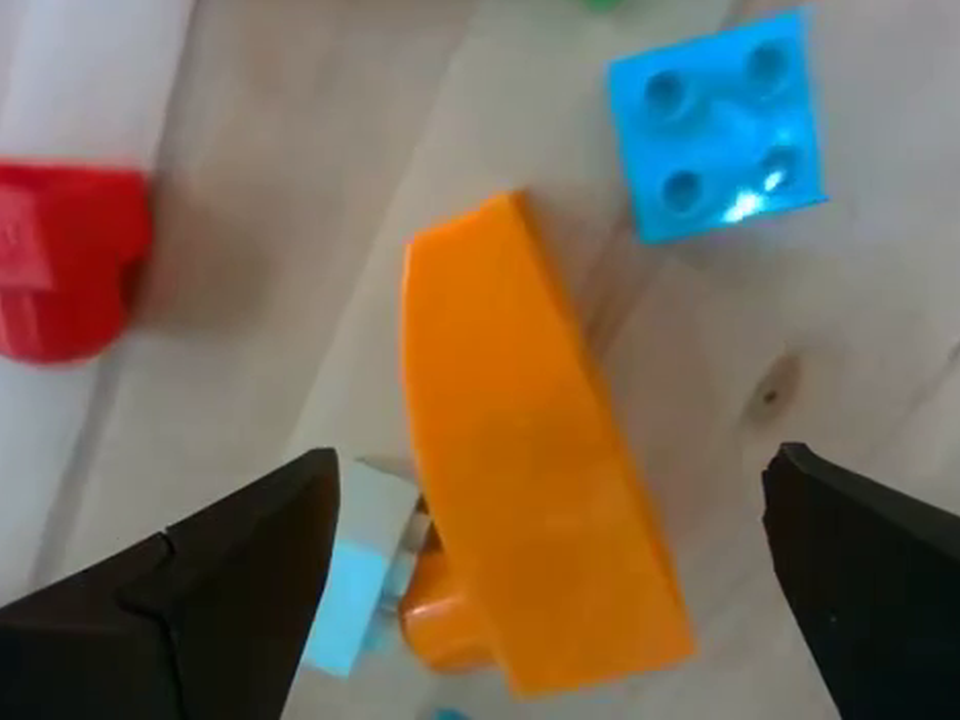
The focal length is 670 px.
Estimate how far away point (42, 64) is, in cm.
14.3
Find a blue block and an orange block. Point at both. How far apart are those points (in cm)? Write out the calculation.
Blue block: at (710, 93), depth ≈ 11.0 cm
Orange block: at (546, 593), depth ≈ 12.7 cm
Gap across the image ≈ 9.3 cm
Depth gap = 12.7 - 11.0 = 1.7 cm
Distance = √(gap across the image² + depth gap²) = √(9.3² + 1.7²) = 9.5 cm
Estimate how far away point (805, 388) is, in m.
0.143
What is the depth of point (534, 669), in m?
0.132
